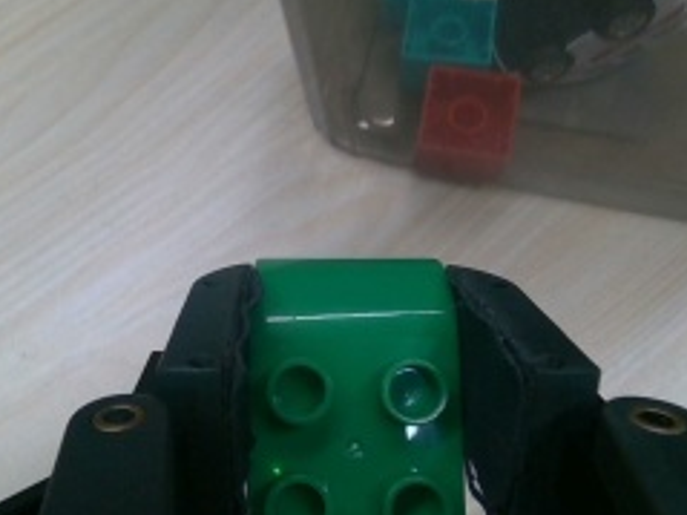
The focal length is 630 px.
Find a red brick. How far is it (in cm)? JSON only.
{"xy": [467, 119], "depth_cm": 19.1}
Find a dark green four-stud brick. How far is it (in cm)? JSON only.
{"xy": [349, 407], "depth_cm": 9.4}
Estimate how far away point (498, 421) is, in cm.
8.2
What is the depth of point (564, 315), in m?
0.218
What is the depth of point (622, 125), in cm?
17.4
